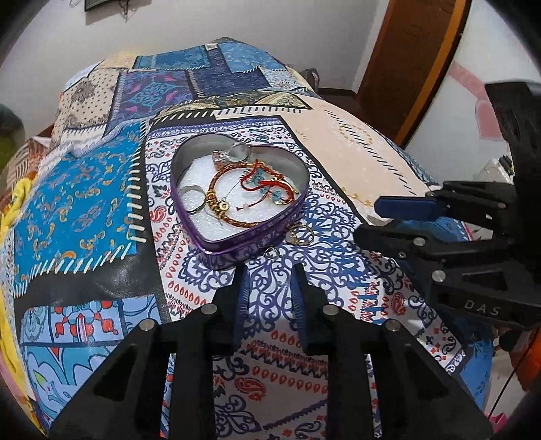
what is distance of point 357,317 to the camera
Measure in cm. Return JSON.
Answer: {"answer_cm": 11.1}
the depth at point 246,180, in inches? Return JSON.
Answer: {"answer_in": 5.8}
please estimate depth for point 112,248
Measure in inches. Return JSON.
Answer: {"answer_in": 4.8}
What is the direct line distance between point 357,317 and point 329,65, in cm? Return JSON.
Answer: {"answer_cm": 204.9}
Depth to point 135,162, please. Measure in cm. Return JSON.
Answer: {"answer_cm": 16.5}
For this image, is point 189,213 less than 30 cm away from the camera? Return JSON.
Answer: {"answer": true}
